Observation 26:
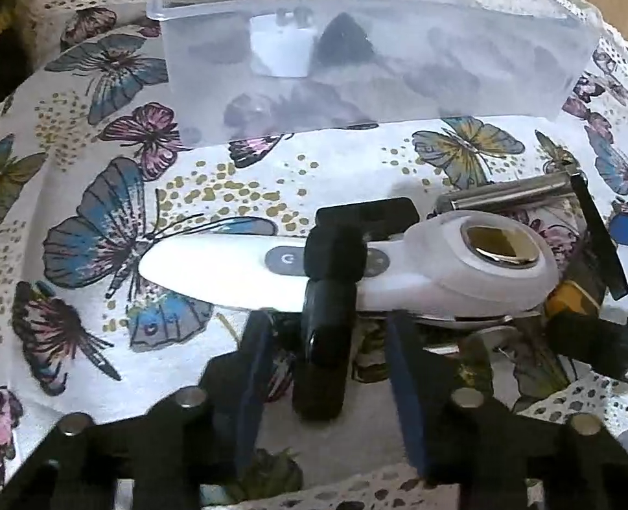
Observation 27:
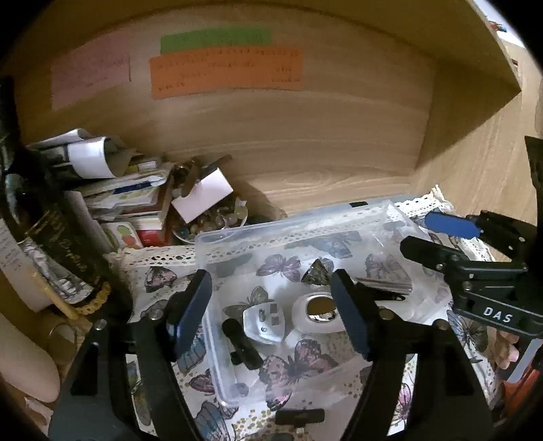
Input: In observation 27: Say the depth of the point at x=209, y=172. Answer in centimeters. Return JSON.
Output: {"value_cm": 23.5}
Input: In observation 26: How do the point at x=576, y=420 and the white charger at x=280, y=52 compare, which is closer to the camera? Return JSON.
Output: {"value": "point at x=576, y=420"}
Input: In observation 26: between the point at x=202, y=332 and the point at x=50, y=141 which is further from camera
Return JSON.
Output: {"value": "point at x=50, y=141"}
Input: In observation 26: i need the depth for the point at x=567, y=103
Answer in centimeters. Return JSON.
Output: {"value_cm": 25.4}
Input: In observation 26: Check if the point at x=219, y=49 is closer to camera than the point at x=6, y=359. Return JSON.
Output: {"value": false}
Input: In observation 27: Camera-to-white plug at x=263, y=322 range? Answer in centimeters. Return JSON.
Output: {"value_cm": 17.0}
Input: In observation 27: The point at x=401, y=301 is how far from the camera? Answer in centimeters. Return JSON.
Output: {"value_cm": 20.6}
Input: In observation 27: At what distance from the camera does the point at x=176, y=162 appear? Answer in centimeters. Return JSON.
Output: {"value_cm": 27.2}
